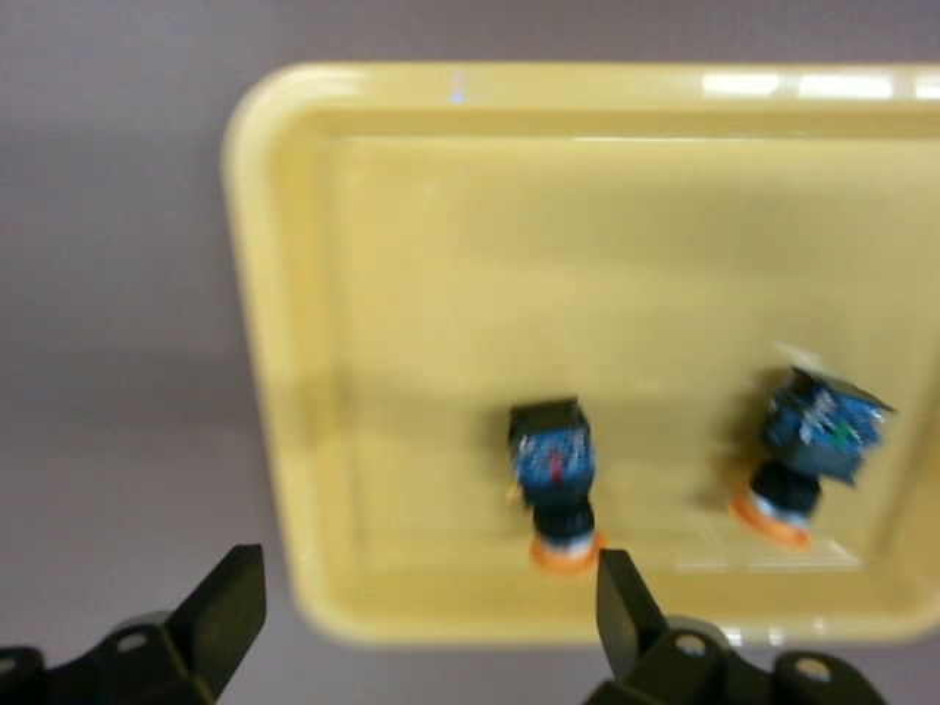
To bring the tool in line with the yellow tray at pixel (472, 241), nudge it right.
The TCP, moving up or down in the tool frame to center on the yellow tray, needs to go 9.8 cm up.
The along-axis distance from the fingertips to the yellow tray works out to 8.4 cm.
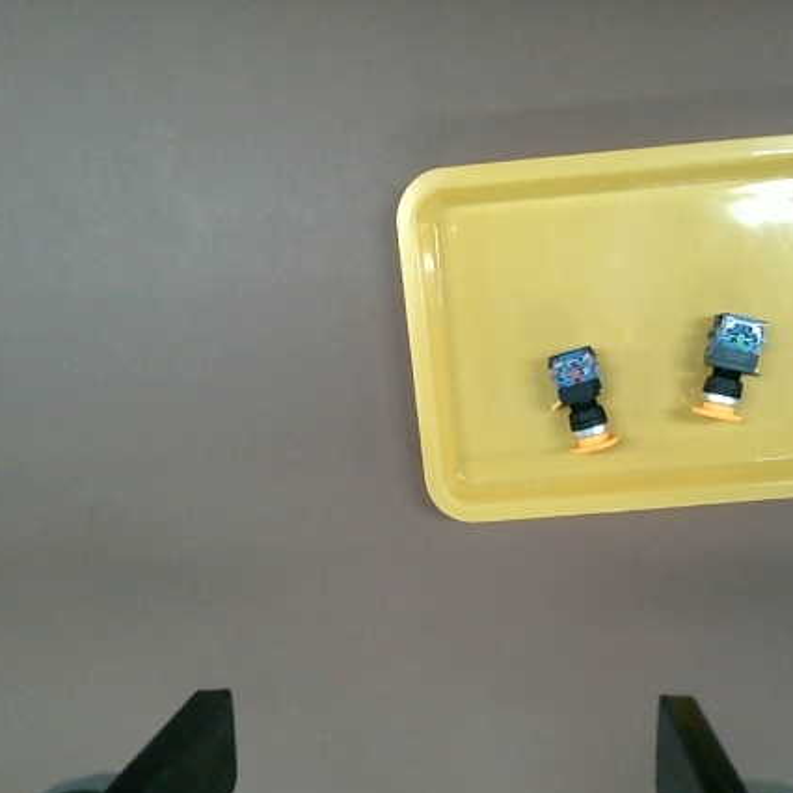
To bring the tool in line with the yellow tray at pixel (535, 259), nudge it right.
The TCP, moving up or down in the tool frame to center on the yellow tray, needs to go 15.9 cm up.
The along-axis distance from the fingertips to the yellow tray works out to 40.8 cm.
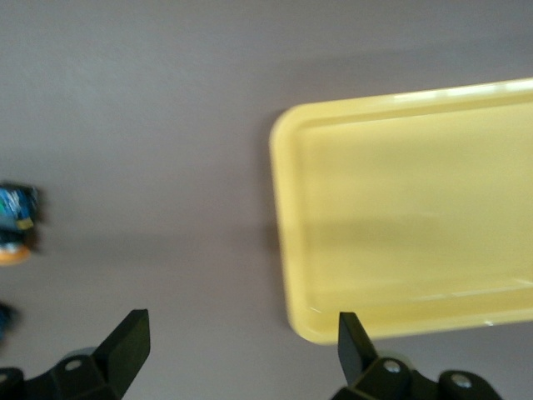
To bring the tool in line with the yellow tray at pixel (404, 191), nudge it right.
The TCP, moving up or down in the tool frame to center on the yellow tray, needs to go 4.9 cm up.
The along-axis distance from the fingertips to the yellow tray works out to 18.8 cm.
